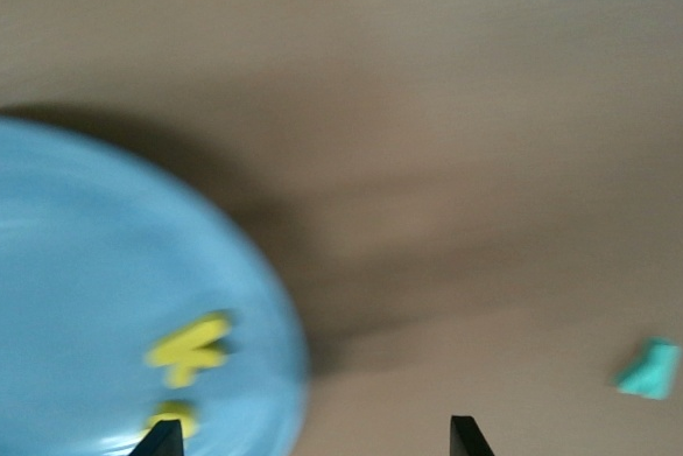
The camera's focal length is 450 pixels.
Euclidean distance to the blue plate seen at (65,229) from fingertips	4.6 in
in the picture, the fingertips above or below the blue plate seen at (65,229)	below
